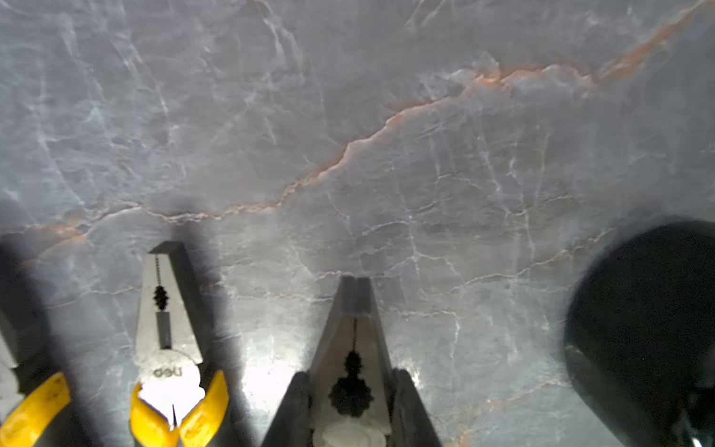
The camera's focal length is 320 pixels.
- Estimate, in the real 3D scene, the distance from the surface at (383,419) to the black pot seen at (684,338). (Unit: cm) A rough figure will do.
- 9 centimeters.
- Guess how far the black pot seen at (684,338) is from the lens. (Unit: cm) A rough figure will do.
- 10 centimeters.
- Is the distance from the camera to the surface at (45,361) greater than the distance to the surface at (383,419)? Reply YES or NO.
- YES.
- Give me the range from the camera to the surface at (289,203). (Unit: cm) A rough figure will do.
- 12 centimeters.
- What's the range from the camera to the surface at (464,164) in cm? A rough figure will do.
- 12 centimeters.
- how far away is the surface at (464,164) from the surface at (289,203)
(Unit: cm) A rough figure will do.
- 7 centimeters.
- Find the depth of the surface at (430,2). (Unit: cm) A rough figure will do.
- 11 centimeters.
